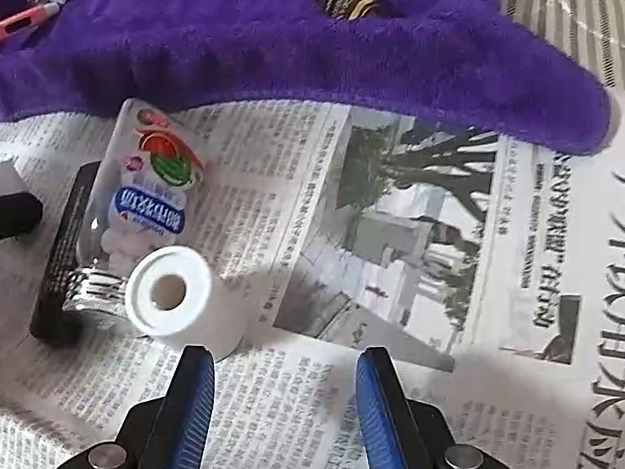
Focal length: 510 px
required jaw opening for the white tape roll at (176, 298)	2.6 cm
the white tape roll at (176, 298) max extent	3.9 cm
depth of the white tape roll at (176, 298)	14.8 cm
